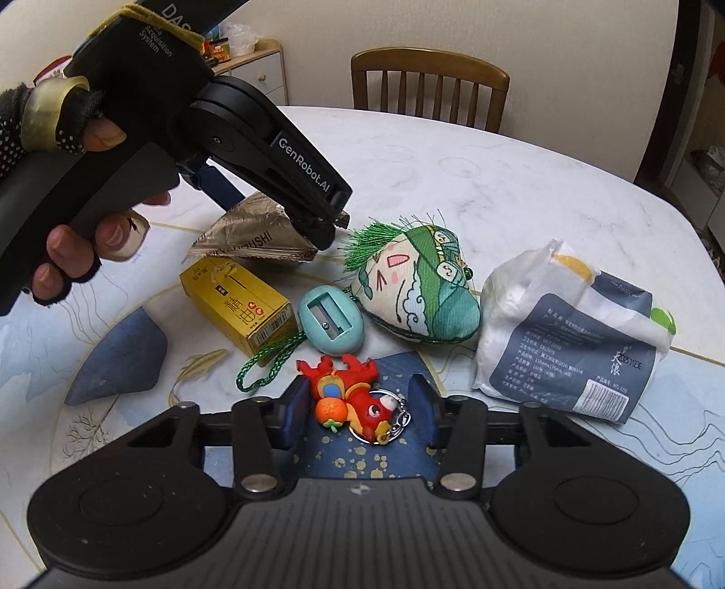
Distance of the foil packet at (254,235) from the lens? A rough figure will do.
19 centimeters
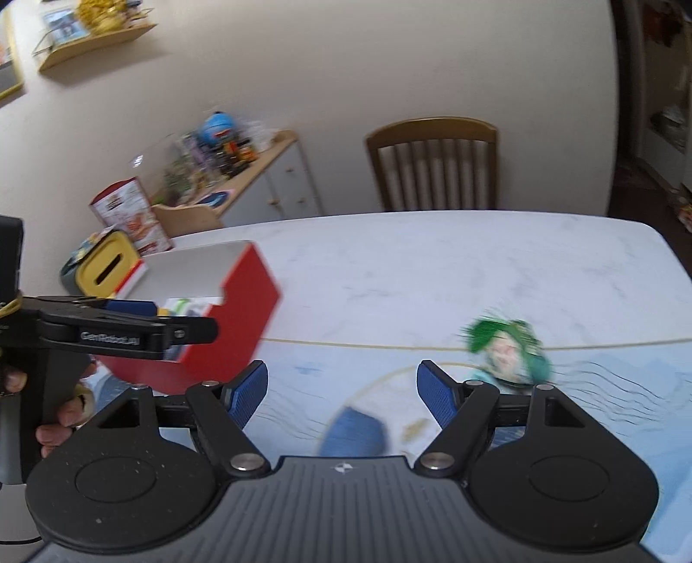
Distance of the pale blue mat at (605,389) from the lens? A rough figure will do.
25 centimeters
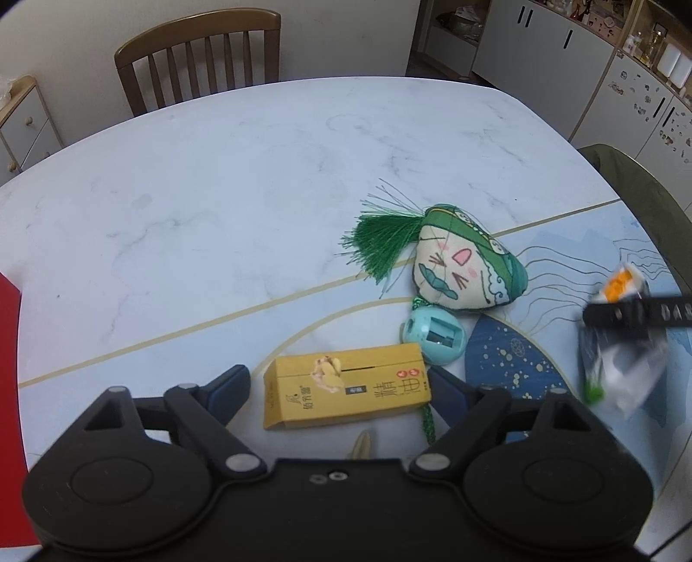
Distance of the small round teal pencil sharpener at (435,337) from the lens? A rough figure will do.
17 centimeters
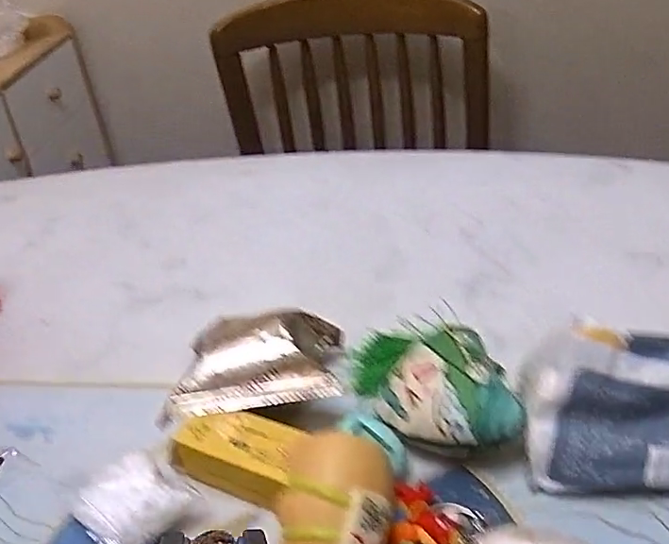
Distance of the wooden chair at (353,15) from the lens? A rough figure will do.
110 centimeters
